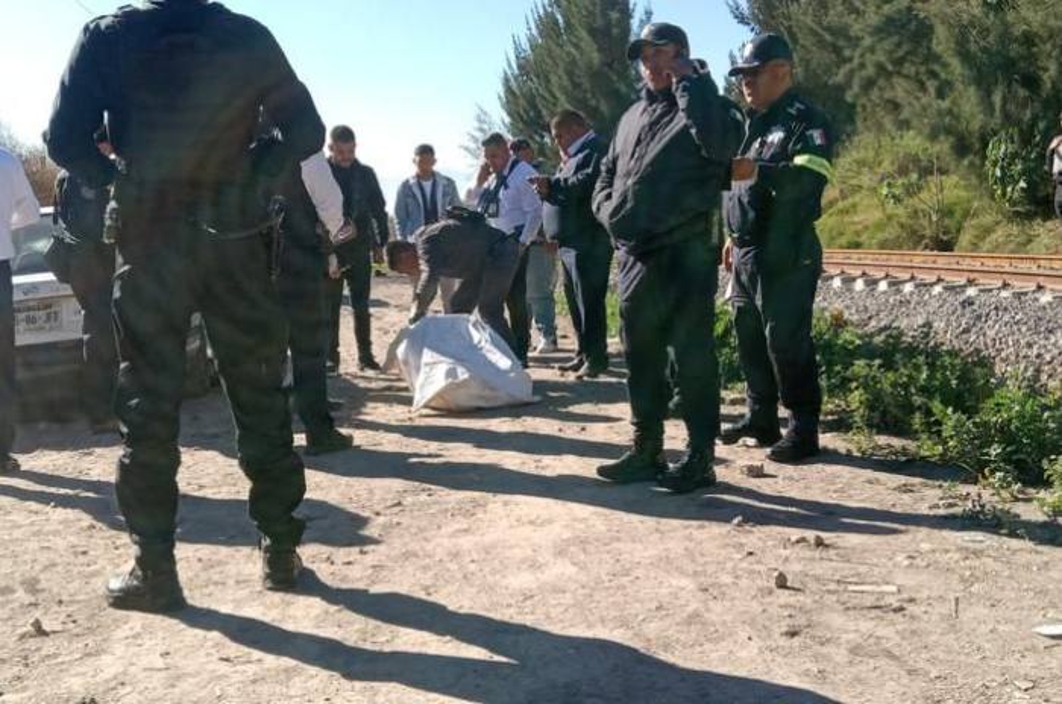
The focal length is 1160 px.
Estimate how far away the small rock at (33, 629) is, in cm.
371.9
